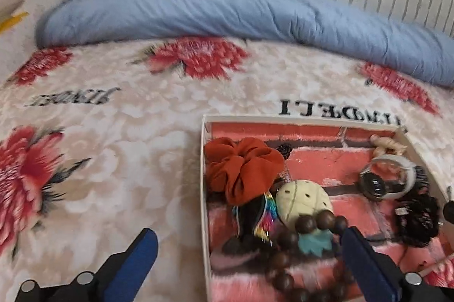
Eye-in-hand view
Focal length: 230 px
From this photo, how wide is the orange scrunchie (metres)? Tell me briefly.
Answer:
Looks like 0.074 metres.
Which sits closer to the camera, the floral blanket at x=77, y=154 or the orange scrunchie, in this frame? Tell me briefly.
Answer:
The orange scrunchie, by the look of it.
